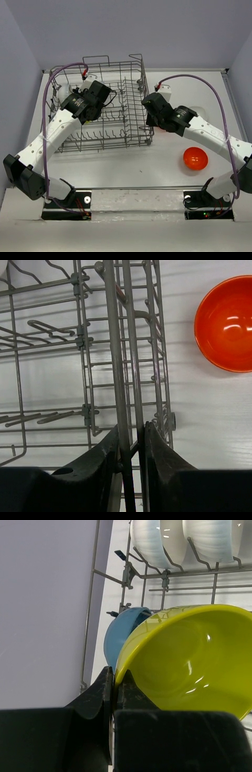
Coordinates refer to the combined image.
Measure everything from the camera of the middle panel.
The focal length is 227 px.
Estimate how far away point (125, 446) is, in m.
0.118
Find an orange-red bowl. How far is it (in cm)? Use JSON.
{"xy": [244, 323], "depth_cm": 29.0}
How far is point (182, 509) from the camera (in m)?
0.030
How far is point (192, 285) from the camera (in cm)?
31.4
